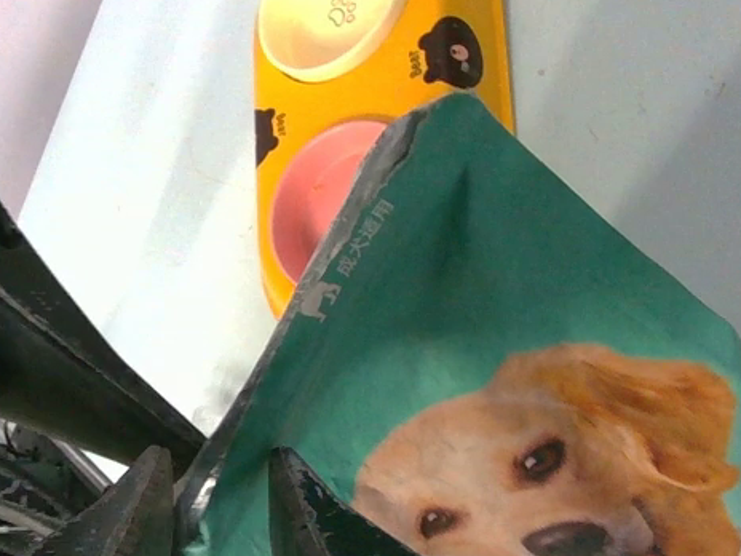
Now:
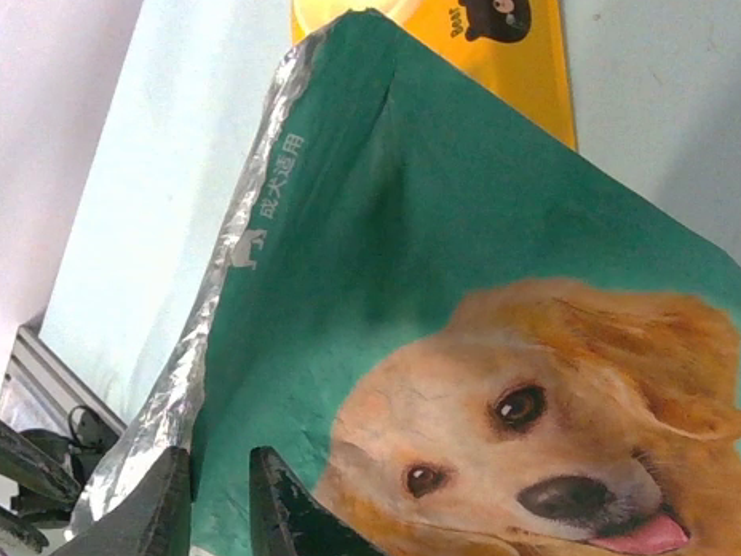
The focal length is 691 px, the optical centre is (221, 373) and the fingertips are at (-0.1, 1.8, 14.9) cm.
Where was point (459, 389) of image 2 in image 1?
[489, 442]
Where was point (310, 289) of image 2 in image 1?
[368, 342]
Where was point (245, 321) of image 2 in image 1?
[301, 368]
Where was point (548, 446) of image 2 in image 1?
[562, 495]
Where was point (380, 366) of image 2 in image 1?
[416, 419]
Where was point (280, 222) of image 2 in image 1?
[355, 280]
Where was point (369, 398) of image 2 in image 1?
[400, 448]
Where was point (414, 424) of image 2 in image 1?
[439, 472]
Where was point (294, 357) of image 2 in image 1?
[335, 407]
